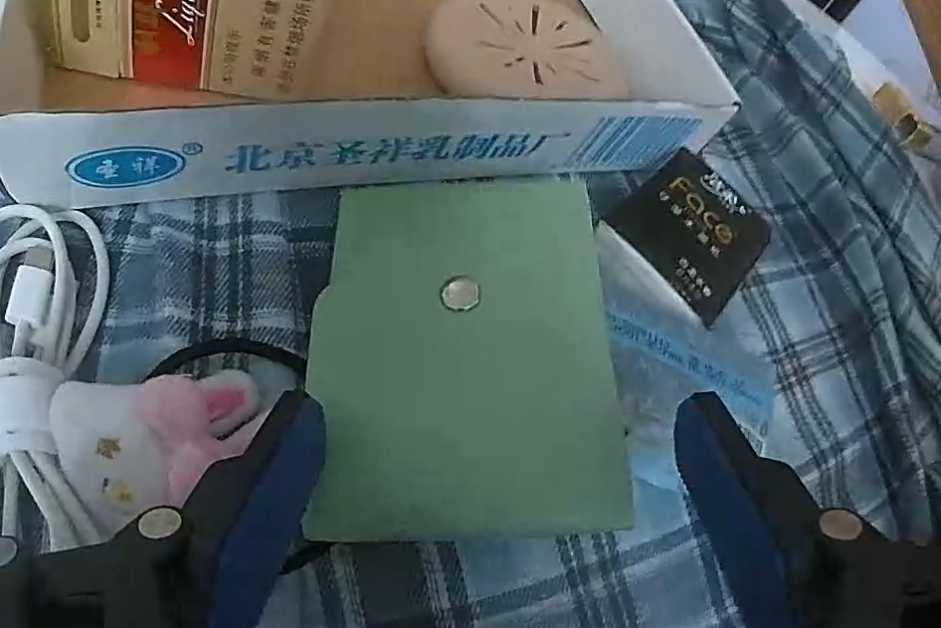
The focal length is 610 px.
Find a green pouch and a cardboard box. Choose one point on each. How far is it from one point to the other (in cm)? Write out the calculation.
Green pouch: pixel (468, 355), depth ≈ 12.9 cm
Cardboard box: pixel (343, 156), depth ≈ 15.9 cm
Difference in the image plane ≈ 5.9 cm
Depth difference = 15.9 − 12.9 = 3.0 cm
Total distance = √(difference in the image plane² + depth difference²) = √(5.9² + 3.0²) = 6.6 cm
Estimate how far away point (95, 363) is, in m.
0.12
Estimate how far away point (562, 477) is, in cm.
11.1
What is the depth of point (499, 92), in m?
0.20
